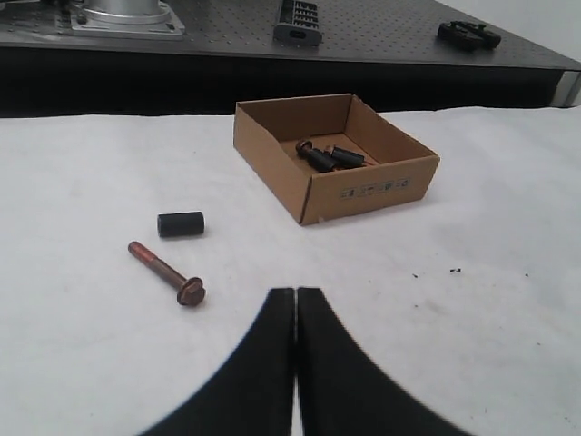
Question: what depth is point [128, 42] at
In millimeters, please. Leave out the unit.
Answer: 520

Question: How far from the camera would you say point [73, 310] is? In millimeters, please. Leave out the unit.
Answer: 276

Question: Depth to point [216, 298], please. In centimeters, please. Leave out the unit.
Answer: 30.2

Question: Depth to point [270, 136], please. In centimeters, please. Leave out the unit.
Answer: 40.3

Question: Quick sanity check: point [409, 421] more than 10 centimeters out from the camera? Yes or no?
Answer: no

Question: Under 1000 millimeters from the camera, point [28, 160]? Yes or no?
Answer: yes

